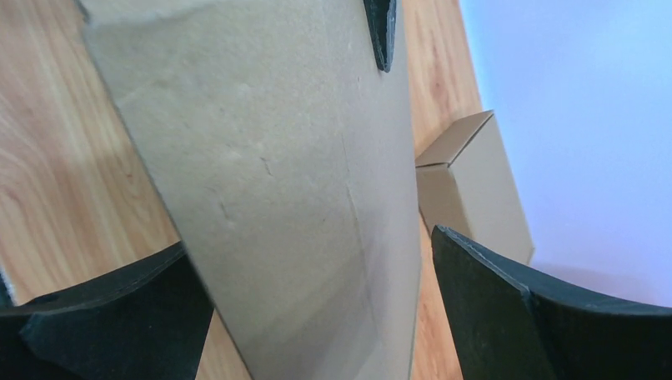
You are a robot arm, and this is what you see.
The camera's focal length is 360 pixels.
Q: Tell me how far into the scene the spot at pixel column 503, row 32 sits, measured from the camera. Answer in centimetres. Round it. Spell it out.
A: sixty-five centimetres
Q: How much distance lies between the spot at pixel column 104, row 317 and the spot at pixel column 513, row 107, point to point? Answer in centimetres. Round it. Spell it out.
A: seventy-four centimetres
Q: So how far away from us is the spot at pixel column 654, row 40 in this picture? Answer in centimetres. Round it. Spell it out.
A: fifty-three centimetres
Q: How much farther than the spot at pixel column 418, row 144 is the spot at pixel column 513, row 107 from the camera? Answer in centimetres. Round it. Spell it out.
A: sixteen centimetres
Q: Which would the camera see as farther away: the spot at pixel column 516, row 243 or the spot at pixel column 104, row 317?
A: the spot at pixel column 516, row 243
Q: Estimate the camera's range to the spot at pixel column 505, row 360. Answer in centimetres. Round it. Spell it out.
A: nine centimetres
